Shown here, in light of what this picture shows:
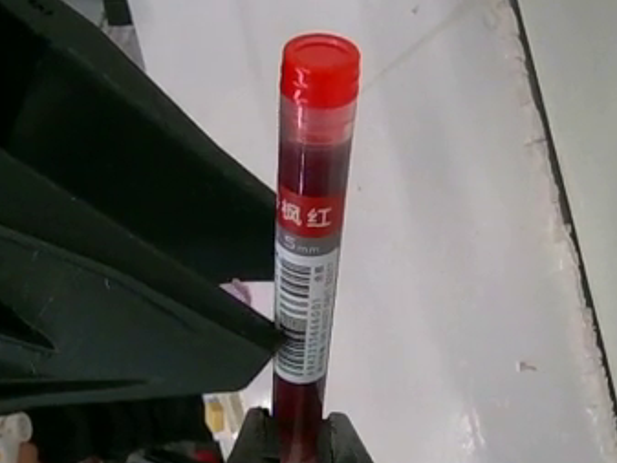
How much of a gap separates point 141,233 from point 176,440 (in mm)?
909

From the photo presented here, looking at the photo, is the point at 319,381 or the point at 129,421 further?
the point at 129,421

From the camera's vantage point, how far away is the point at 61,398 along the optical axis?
120mm

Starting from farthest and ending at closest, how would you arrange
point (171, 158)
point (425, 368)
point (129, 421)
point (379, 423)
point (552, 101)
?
point (129, 421), point (379, 423), point (425, 368), point (552, 101), point (171, 158)

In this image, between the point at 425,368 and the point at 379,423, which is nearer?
the point at 425,368

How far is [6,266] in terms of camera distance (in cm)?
11.2

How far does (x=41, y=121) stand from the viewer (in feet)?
0.49

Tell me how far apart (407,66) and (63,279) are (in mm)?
293

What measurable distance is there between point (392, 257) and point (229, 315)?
0.31 m

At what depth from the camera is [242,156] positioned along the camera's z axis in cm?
59.1

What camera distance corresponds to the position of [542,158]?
30.6 centimetres

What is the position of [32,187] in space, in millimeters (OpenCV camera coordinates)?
(-41, -6, 109)

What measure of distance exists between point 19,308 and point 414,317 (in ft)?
1.03

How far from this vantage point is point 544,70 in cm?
30.3

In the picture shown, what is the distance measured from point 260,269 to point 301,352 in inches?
1.36

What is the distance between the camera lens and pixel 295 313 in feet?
0.38

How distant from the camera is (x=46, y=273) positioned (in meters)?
0.11

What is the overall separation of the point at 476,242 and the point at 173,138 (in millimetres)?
232

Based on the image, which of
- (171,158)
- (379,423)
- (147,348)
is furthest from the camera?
(379,423)

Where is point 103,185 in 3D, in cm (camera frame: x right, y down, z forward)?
(-4.3, -0.9, 15.3)

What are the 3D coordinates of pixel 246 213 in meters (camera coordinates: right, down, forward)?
(-0.013, -0.003, 0.148)

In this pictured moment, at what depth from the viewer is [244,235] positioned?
0.492ft
